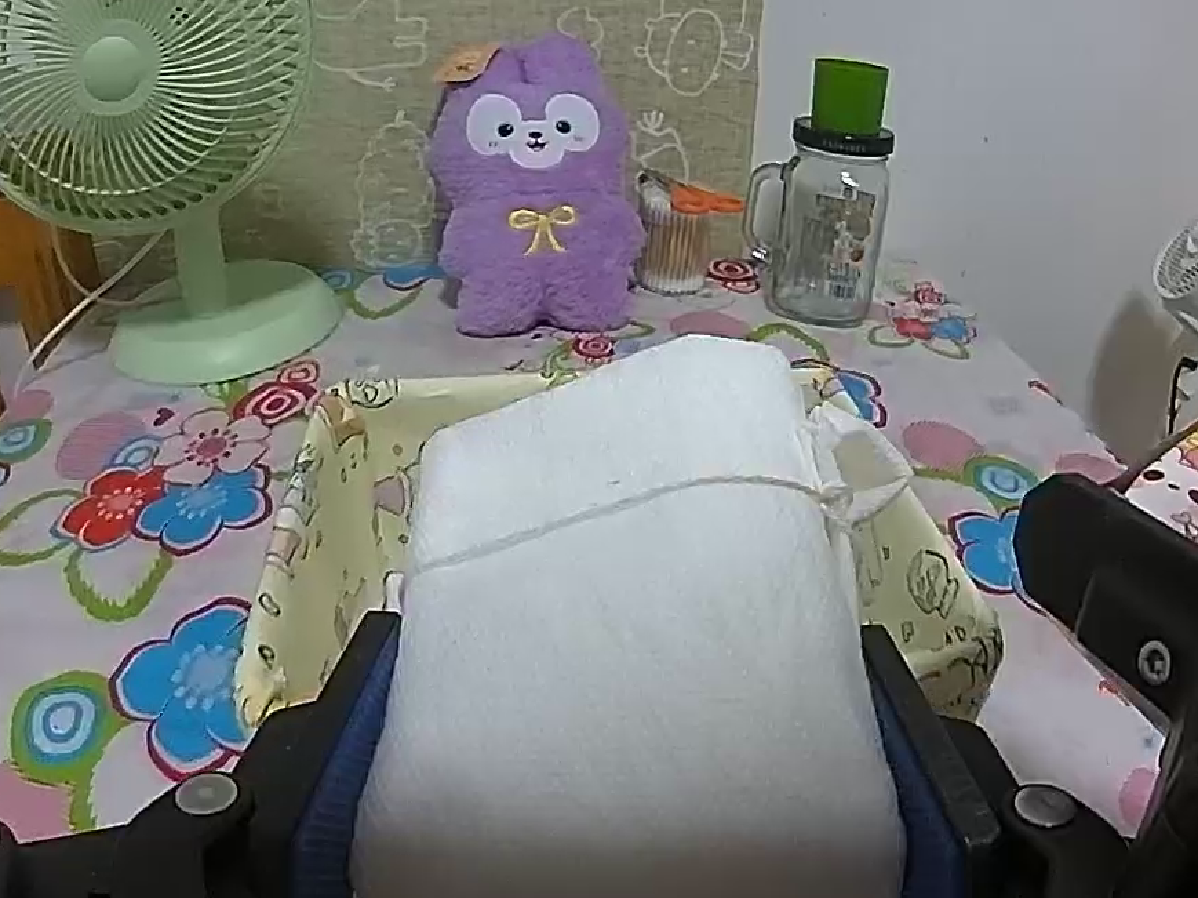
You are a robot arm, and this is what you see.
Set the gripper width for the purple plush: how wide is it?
124 millimeters

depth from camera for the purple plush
549 millimeters

